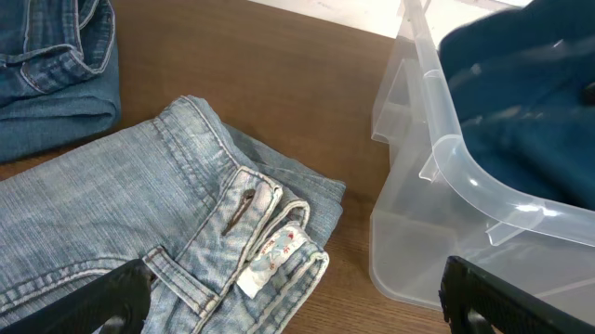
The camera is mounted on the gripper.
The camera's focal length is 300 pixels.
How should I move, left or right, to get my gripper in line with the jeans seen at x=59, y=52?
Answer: left
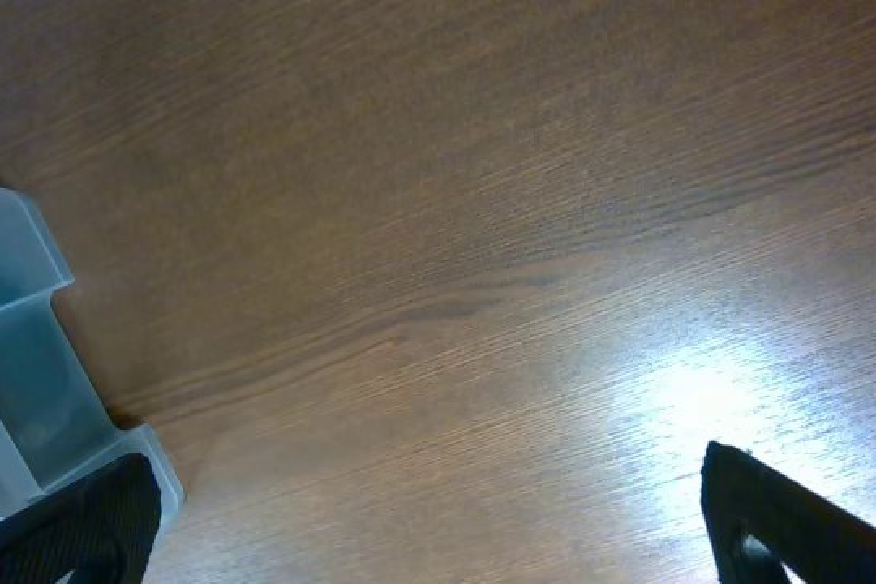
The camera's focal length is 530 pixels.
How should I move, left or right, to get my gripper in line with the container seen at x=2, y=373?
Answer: left
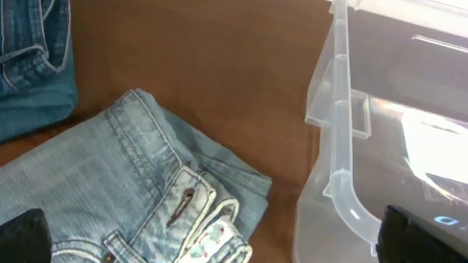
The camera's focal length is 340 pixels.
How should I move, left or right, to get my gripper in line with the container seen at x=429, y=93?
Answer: right
